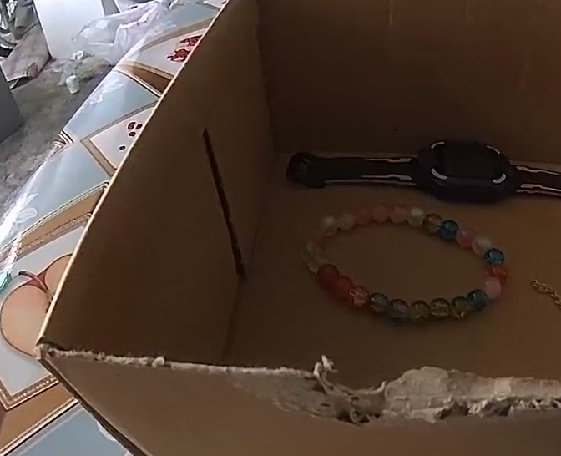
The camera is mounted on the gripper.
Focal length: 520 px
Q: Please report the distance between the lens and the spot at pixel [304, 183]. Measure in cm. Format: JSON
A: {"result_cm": 29.0}
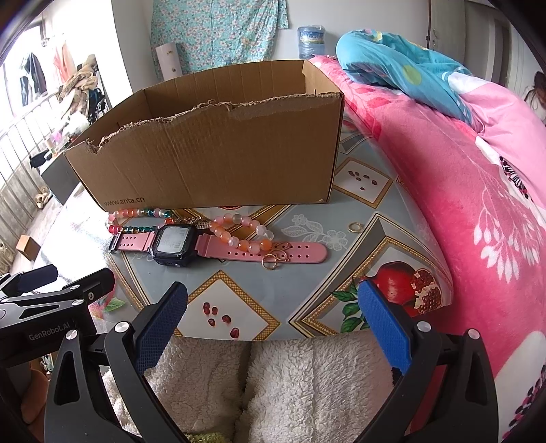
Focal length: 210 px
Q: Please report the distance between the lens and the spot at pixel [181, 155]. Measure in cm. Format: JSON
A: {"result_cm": 16.3}
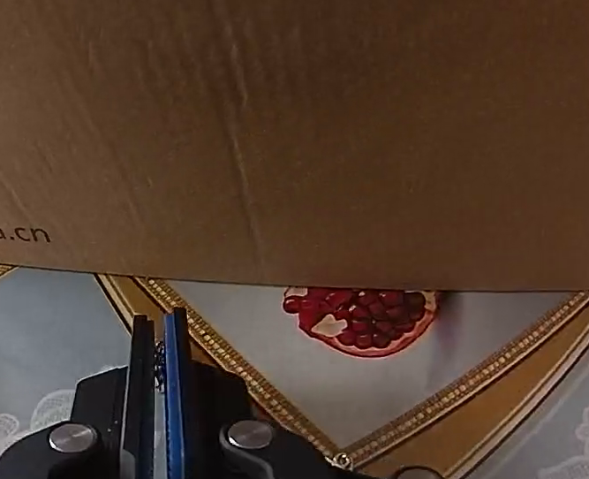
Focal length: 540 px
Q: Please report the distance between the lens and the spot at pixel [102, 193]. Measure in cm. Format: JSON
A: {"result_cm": 12.9}
